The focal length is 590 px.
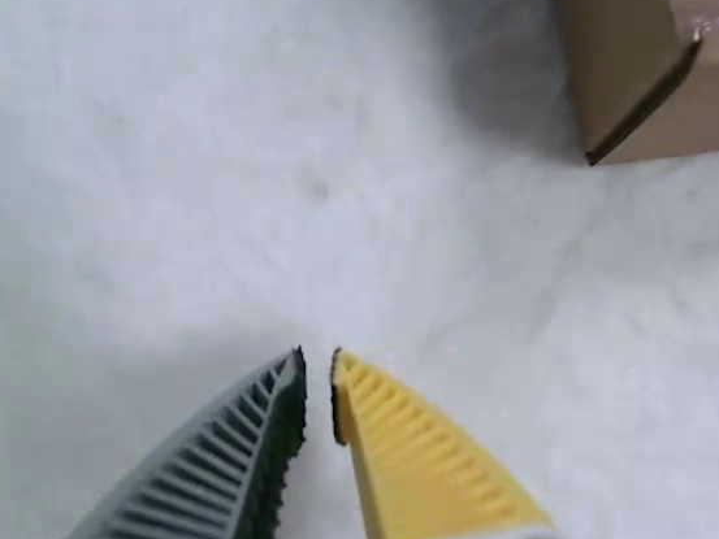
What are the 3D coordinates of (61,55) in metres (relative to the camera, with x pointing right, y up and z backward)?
(-0.085, 0.061, -0.166)

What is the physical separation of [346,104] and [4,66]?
0.100 metres

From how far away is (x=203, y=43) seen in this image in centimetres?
16.3

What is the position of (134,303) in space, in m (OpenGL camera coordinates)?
(-0.059, -0.009, -0.153)

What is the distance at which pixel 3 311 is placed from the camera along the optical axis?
15.7 centimetres

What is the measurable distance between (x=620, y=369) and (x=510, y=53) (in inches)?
3.33

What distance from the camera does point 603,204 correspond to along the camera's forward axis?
14.7 cm

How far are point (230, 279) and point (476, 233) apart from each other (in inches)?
2.55

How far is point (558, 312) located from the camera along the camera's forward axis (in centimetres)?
14.4

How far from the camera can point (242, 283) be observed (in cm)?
15.3

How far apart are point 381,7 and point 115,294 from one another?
0.106 metres

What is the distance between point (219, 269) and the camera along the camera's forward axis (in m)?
0.154

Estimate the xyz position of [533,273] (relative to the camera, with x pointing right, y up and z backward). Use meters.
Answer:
(0.043, -0.001, -0.146)

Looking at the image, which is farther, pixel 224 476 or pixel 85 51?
pixel 85 51

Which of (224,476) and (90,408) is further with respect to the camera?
(90,408)

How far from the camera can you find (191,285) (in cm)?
15.4

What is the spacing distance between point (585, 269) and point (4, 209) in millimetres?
155

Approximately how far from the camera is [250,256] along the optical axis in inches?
6.06

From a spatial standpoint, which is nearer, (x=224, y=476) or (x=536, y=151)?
(x=224, y=476)

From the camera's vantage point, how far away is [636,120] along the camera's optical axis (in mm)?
114

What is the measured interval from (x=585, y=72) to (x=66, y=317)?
14.4 cm
